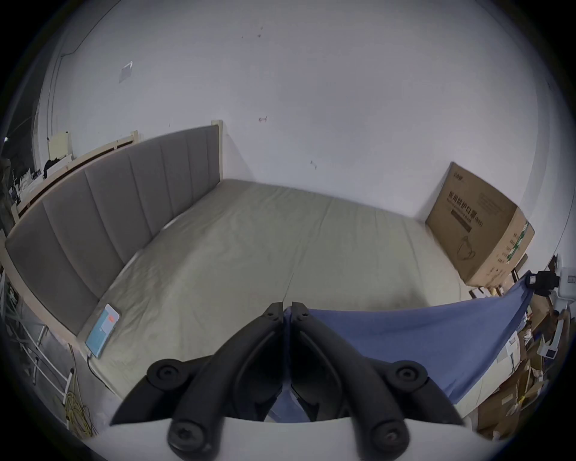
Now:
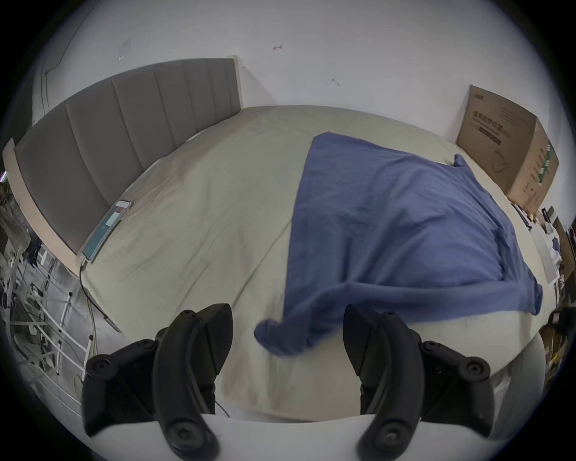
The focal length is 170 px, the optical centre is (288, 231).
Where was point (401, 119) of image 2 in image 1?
[373, 203]
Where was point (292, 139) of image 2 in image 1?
[252, 267]
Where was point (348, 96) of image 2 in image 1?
[324, 180]
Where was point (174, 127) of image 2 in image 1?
[150, 219]
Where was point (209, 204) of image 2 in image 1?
[184, 347]
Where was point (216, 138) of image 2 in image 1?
[187, 243]
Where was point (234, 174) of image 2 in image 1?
[200, 317]
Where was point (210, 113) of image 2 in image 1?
[187, 195]
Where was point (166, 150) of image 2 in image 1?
[143, 243]
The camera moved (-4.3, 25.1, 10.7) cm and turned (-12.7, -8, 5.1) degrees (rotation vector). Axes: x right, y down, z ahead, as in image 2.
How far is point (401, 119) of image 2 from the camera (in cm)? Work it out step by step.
Match in image 1: (373, 203)
Lens distortion: too large to triangulate
Depth by eye ≈ 75.0 cm
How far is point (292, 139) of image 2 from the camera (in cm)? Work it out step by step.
Match in image 1: (252, 267)
Lens distortion: too large to triangulate
Depth by eye ≈ 42.2 cm
